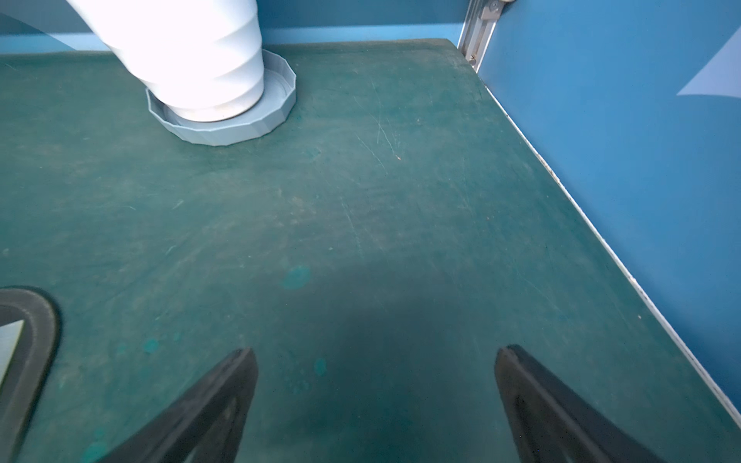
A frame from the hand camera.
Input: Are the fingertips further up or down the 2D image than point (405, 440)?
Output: up
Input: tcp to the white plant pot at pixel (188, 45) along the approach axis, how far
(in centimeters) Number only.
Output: 14.7
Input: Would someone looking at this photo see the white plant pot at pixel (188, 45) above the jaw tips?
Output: yes
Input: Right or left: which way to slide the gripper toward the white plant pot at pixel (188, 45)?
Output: left
